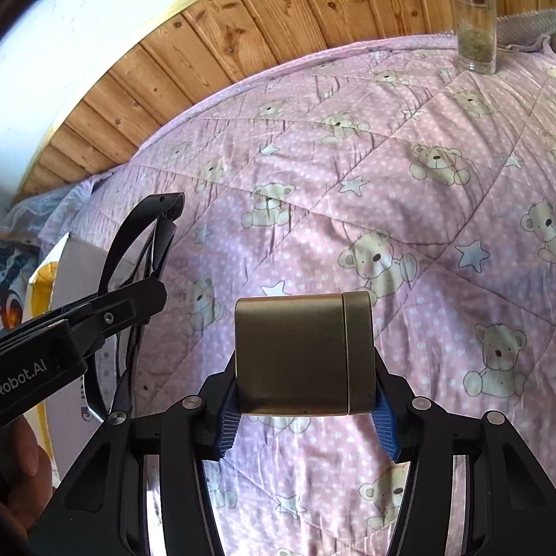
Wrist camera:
[request] I'm about to grab the bronze metal tin. How wide is it?
a. 10.2 cm
b. 5.1 cm
[reply] b
[request] From this vantage point, how far off is the bronze metal tin?
a. 14.6 cm
b. 5.7 cm
c. 9.1 cm
d. 23.3 cm
[reply] c
